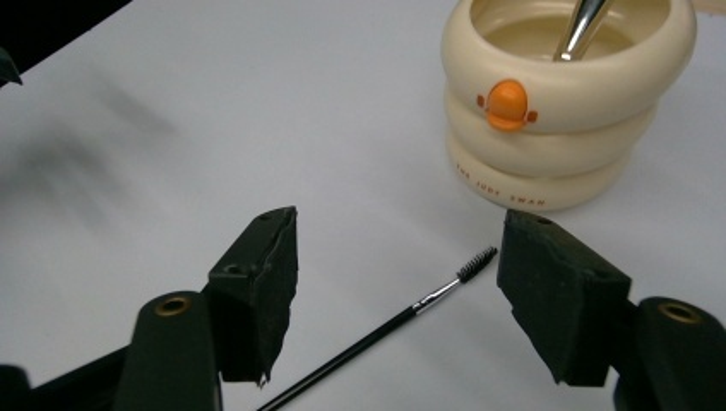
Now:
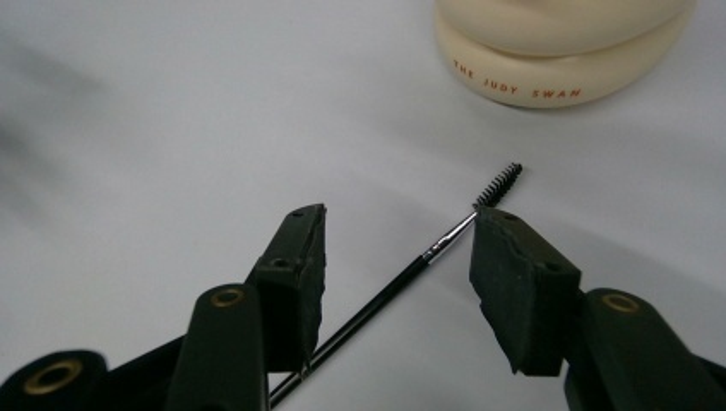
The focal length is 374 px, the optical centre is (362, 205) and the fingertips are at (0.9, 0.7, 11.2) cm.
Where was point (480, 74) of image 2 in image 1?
[474, 177]
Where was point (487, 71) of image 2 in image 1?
[479, 175]
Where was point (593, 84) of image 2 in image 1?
[554, 197]
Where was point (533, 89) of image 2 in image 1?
[511, 195]
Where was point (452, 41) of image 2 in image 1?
[458, 152]
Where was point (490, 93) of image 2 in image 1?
[480, 191]
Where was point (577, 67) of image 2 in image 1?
[543, 185]
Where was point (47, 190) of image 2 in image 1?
[110, 202]
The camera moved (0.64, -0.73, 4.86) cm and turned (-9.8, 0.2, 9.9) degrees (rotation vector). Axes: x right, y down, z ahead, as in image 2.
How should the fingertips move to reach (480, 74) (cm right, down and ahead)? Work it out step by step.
In image 1: (474, 177)
Lens distortion: small
With the camera's turn undone = (474, 177) rotated by (9.8, -0.2, -9.9) degrees = (464, 92)
Disparity in y = 92 - 74 = 18 px
Pixels from centre = 92 - 205 = -113 px
Depth = (focal length * move down - pixels from centre * move ahead) / disparity = (374 * (-0.73) - (-113) * 4.86) / 18 = (-273.02 - (-549.18)) / 18 = 276.16 / 18 = 15.3 cm
Right of the camera = (x - centre x) * depth / focal length = (480 - 362) * 15.3 / 374 = 4.8 cm
Down from the camera = (y - centre y) * depth / focal length = (74 - 205) * 15.3 / 374 = -5.4 cm
Offset = (right, down, depth) - fingertips = (4.8, -5.4, 15.3) - (0.9, 0.7, 11.2) = (3.9, -6.1, 4.1) cm
Between the fingers? no
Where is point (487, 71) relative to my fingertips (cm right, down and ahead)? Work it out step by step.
In image 1: (479, 175)
Lens distortion: small
With the camera's turn undone = (479, 175) rotated by (9.8, -0.2, -9.9) degrees = (469, 89)
Disparity in x = 469 - 487 = -18 px
Pixels from centre = 469 - 362 = 107 px
Depth = (focal length * move right - pixels from centre * move ahead) / disparity = (374 * 0.64 - 107 * 4.86) / (-18) = (239.36 - 520.02) / (-18) = -280.66 / (-18) = 15.6 cm
Right of the camera = (x - centre x) * depth / focal length = (487 - 362) * 15.6 / 374 = 5.2 cm
Down from the camera = (y - centre y) * depth / focal length = (71 - 205) * 15.6 / 374 = -5.6 cm
Offset = (right, down, depth) - fingertips = (5.2, -5.6, 15.6) - (0.9, 0.7, 11.2) = (4.3, -6.3, 4.4) cm
Between the fingers? no
